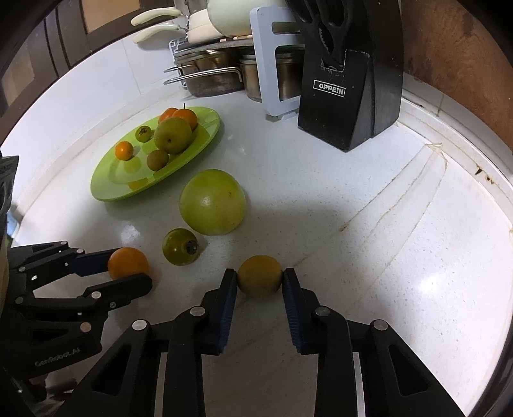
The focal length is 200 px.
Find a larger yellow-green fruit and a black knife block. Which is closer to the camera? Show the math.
Larger yellow-green fruit: at (212, 200), depth ≈ 12.6 cm
Black knife block: at (351, 89), depth ≈ 14.9 cm
Comparison: 12.6 < 14.9
Closer: larger yellow-green fruit
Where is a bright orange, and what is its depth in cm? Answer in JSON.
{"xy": [127, 261], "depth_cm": 12.2}
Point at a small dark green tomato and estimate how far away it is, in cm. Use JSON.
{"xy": [180, 248], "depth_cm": 13.0}
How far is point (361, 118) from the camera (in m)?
0.17
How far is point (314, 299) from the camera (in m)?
0.09
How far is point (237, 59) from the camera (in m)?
0.31
